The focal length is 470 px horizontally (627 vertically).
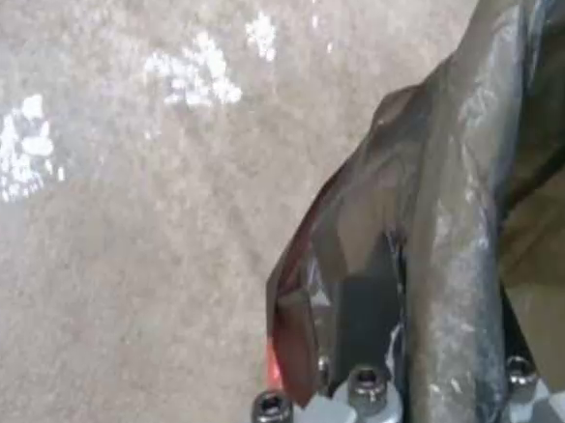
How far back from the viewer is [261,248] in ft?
1.084

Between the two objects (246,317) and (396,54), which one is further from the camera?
(396,54)

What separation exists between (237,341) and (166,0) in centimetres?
19.4

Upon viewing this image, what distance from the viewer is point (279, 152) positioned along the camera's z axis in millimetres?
356

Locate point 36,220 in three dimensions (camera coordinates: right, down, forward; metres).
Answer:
(-0.144, 0.005, 0.302)

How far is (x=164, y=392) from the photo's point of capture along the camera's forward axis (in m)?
0.291

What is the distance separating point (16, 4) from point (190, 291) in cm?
17.7

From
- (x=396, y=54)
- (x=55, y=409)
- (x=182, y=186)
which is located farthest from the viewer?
(x=396, y=54)

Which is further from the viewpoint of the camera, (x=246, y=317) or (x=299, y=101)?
(x=299, y=101)

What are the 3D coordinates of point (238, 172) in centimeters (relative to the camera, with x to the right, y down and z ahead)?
(-2.9, -2.0, 34.1)

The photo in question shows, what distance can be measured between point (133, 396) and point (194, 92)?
16.0 centimetres

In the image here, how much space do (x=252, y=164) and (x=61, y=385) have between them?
0.516 ft

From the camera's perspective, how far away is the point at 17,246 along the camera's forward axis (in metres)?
0.295

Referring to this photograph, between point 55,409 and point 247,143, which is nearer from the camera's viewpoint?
point 55,409

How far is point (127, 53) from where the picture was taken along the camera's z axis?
0.345 m

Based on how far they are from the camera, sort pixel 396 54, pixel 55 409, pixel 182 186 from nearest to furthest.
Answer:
pixel 55 409, pixel 182 186, pixel 396 54

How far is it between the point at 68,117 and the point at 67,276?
78 millimetres

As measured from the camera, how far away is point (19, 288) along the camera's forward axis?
28.9 cm

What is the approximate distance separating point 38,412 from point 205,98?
0.594 feet

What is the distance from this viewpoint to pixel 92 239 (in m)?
0.307

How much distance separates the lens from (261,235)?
0.333 meters

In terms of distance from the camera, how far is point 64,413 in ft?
0.902

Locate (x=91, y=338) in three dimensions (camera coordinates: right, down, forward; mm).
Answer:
(-110, 57, 290)
